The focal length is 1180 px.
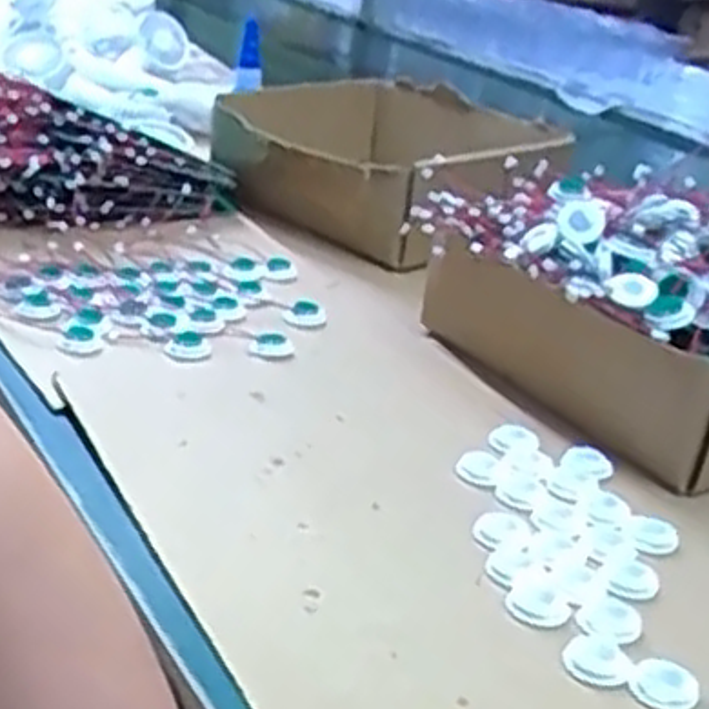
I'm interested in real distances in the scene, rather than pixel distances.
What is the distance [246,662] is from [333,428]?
18.5 cm

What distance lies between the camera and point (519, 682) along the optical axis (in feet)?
1.31

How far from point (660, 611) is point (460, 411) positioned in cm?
16.8

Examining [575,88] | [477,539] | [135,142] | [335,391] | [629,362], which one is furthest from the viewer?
[575,88]

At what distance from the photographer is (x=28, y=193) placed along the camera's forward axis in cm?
75.1

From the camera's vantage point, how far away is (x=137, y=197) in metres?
0.79

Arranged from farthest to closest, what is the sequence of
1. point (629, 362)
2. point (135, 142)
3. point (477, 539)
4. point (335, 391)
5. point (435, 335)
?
point (135, 142) → point (435, 335) → point (335, 391) → point (629, 362) → point (477, 539)

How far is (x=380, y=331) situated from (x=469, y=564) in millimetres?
236

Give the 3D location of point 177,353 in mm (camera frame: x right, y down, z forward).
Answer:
(-92, 0, 610)

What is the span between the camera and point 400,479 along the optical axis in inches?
20.44

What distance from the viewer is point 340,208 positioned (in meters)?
0.78

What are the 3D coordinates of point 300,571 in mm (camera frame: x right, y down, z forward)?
(-20, 83, 445)

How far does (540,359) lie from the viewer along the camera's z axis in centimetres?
59.4

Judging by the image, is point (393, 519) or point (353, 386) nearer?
point (393, 519)

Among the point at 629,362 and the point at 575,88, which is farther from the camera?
the point at 575,88

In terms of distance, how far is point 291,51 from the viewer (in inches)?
79.05

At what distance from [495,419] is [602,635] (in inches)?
6.71

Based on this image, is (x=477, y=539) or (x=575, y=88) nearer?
(x=477, y=539)

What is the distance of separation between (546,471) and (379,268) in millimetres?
263

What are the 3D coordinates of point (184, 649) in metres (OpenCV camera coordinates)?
(-0.058, 0.101, 0.396)

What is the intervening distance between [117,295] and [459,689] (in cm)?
33.9

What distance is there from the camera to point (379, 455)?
539 mm

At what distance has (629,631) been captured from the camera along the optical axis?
0.43 m
